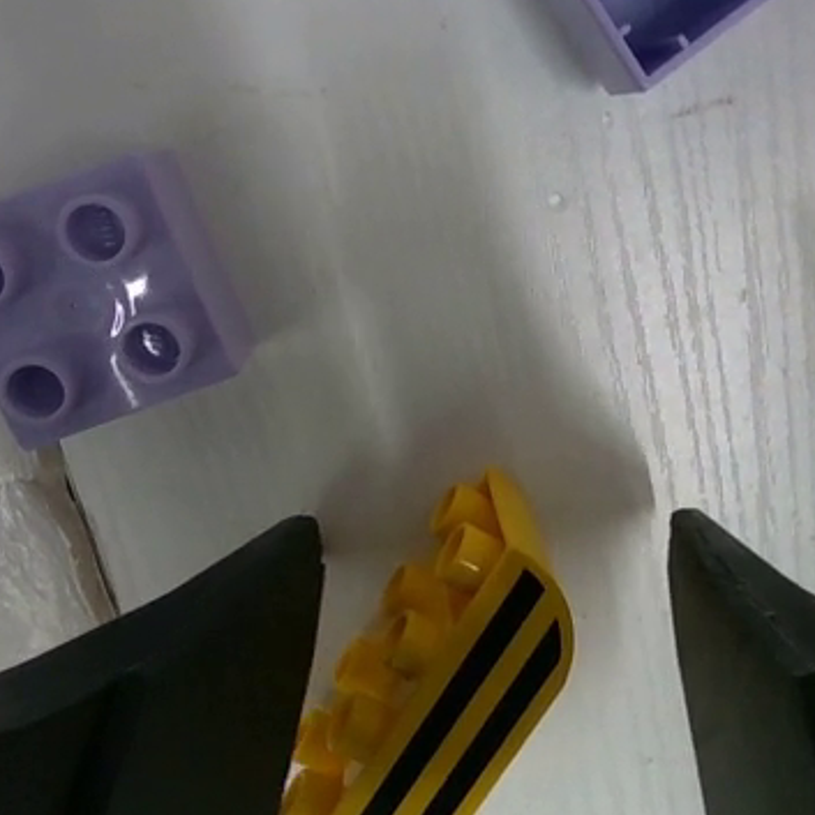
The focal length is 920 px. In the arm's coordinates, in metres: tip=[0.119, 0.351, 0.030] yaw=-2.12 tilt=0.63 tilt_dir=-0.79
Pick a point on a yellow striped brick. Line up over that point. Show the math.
Yellow striped brick: at (442, 707)
Going straight down, the gripper lands at: (494, 533)
Error right in the image ≈ -0.011 m
Error up in the image ≈ -0.013 m
Image right, in the arm's axes = (cos(yaw), sin(yaw)) = (cos(-2.12), sin(-2.12)) = (-0.522, -0.853)
Image up, in the arm's axes = (-sin(yaw), cos(yaw)) = (0.853, -0.522)
Move = error right × image right + error up × image up = -0.011 × (-0.522, -0.853) + (-0.013) × (0.853, -0.522) = (-0.005, 0.016) m
Target = tip + move = (0.119, 0.351) + (-0.005, 0.016) = (0.114, 0.367) m
Distance to move = √((-0.005)² + 0.016²) = 0.017 m
Lined up to begin with (within 0.02 m)? 0.017 < 0.02, so yes
